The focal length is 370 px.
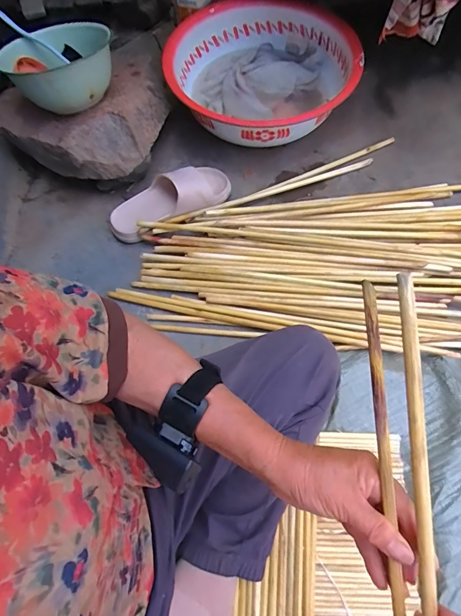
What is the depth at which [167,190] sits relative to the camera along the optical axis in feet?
2.351

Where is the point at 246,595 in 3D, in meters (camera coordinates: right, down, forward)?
(0.020, 0.371, 0.466)

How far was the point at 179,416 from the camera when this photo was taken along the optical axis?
312 millimetres

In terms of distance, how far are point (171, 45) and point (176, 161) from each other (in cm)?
25.0

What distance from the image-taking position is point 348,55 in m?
0.797

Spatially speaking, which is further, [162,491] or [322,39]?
[322,39]

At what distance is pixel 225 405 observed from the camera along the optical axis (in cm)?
31.2

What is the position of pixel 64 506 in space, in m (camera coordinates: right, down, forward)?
(-0.101, 0.120, 0.221)

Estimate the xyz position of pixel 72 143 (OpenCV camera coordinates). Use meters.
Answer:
(-0.295, -0.307, 0.695)

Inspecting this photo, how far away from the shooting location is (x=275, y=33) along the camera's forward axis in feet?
2.901

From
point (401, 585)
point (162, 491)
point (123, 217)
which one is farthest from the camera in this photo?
point (123, 217)

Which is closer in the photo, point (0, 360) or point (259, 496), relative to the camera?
point (0, 360)

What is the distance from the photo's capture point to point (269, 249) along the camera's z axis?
0.682 metres

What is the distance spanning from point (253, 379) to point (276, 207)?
394mm

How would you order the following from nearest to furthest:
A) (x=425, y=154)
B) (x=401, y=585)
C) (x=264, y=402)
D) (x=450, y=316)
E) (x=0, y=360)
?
1. (x=0, y=360)
2. (x=401, y=585)
3. (x=264, y=402)
4. (x=450, y=316)
5. (x=425, y=154)

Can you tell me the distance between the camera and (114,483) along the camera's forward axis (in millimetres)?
300

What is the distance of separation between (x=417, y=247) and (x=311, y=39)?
1.808 ft

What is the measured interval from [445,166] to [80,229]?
0.777 meters

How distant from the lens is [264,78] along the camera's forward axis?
33.05 inches

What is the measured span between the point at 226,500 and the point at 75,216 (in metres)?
0.619

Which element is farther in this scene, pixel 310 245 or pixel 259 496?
pixel 310 245

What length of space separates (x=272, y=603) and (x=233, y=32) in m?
1.098

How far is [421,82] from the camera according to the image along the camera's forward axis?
866 millimetres
